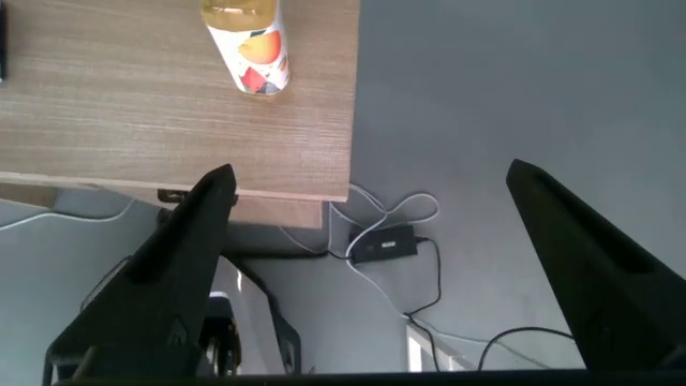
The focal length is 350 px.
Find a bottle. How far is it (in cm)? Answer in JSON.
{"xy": [243, 21], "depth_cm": 27.0}
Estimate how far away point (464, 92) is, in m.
1.225
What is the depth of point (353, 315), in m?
1.030
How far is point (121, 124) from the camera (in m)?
0.388
